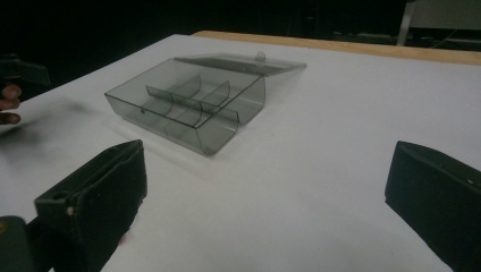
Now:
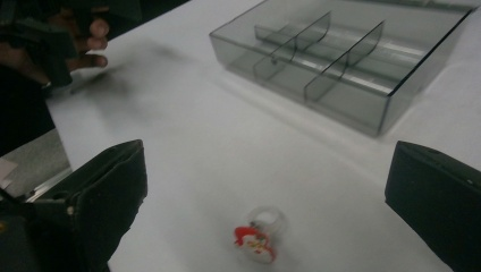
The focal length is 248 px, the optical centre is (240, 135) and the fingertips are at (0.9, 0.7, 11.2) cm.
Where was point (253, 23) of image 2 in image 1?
[144, 84]
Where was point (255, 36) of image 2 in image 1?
[148, 93]
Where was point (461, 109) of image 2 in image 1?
[263, 134]
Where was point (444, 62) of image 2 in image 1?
[262, 105]
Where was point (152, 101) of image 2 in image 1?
[58, 147]
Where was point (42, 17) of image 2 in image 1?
out of view
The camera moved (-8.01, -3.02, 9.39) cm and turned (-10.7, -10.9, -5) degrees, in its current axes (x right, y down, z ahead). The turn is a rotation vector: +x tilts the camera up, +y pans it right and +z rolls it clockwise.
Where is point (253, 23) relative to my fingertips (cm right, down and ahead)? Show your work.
In image 1: (144, 84)
Lens distortion: small
Corrected for the turn = (144, 84) rotated by (10.7, 10.9, 5) degrees = (198, 31)
Disparity in x = 198 − 253 = -55 px
Pixels from centre = 198 − 240 = -42 px
Depth = (focal length × move right − pixels from centre × move ahead) ÷ disparity = (248 × (-8.01) − (-42) × 9.39) ÷ (-55) = (-1986.48 − (-394.38)) ÷ (-55) = -1592.1 ÷ (-55) = 28.9 cm
Right of the camera ≈ 1.6 cm
Down from the camera ≈ -13.2 cm
From the fingertips = (right, down, depth) − fingertips = (1.6, -13.2, 28.9) − (0.9, 0.7, 11.2) = (0.7, -13.9, 17.7) cm
Is that point where the fingertips would close? no
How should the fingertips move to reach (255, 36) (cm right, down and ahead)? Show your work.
In image 1: (148, 93)
Lens distortion: small
Corrected for the turn = (148, 93) rotated by (10.7, 10.9, 5) degrees = (201, 41)
Disparity in x = 201 − 255 = -54 px
Pixels from centre = 201 − 240 = -39 px
Depth = (focal length × move right − pixels from centre × move ahead) ÷ disparity = (248 × (-8.01) − (-39) × 9.39) ÷ (-54) = (-1986.48 − (-366.21)) ÷ (-54) = -1620.27 ÷ (-54) = 30.0 cm
Right of the camera ≈ 1.9 cm
Down from the camera ≈ -12.1 cm
From the fingertips = (right, down, depth) − fingertips = (1.9, -12.1, 30.0) − (0.9, 0.7, 11.2) = (1.0, -12.8, 18.8) cm
Is that point where the fingertips would close? no
